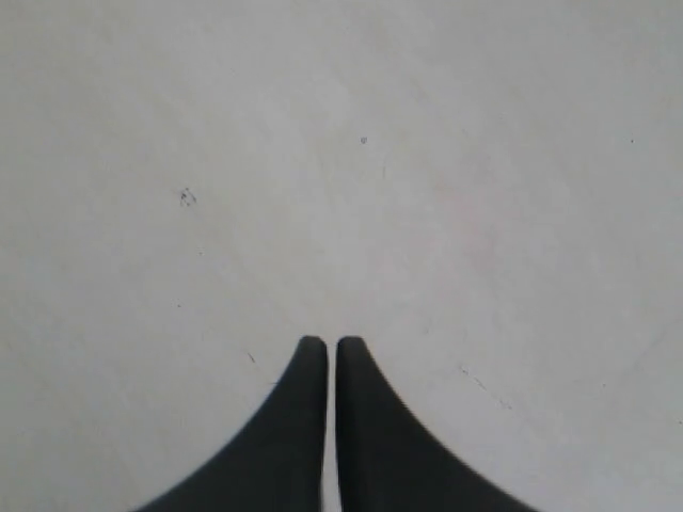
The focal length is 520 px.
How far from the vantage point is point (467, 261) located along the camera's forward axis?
0.382m

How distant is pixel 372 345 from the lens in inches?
14.60

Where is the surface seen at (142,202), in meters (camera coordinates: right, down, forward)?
(-0.130, -0.021, 0.349)

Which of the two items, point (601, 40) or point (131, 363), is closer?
point (131, 363)

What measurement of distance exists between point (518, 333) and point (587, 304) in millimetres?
58

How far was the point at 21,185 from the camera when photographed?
33.8 cm

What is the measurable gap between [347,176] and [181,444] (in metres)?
0.212

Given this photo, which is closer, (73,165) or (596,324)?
(73,165)

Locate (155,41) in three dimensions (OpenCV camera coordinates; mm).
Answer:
(-122, -128, 351)

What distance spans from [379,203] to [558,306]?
0.155m

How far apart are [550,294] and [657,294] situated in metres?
0.087

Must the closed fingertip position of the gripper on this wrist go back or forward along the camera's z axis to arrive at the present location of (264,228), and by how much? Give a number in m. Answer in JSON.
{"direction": "forward", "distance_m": 0.241}

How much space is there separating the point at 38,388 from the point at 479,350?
29.7 centimetres

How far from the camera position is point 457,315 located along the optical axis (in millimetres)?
380

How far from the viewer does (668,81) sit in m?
0.407

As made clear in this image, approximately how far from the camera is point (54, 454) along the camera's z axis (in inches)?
13.38

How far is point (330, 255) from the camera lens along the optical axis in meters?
0.367

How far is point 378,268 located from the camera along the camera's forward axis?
1.221 ft

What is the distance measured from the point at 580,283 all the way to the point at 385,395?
1.145ft

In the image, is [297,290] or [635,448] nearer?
[297,290]

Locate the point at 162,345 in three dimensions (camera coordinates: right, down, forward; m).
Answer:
(-0.117, 0.074, 0.350)

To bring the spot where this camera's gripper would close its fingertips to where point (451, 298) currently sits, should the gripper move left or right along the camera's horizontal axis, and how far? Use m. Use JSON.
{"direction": "right", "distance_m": 0.082}

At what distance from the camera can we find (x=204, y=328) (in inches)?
13.96

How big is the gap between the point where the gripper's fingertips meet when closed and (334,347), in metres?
0.014

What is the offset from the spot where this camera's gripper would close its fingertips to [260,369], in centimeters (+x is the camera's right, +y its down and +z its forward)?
(-5.3, 6.1, 23.9)
